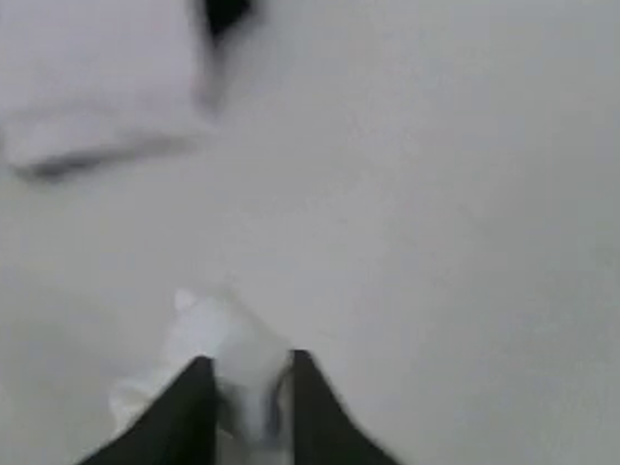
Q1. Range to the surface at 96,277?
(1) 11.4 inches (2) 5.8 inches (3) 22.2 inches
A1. (3) 22.2 inches

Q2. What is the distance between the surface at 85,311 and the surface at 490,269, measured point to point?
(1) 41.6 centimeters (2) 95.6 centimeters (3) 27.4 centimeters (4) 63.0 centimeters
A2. (3) 27.4 centimeters

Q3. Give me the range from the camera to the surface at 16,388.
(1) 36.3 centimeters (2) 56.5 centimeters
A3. (2) 56.5 centimeters

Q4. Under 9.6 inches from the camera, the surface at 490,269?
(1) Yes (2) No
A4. (2) No

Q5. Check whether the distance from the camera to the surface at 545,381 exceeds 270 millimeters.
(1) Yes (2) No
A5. (1) Yes

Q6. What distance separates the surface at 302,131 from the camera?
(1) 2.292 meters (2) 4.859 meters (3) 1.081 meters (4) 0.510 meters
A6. (4) 0.510 meters

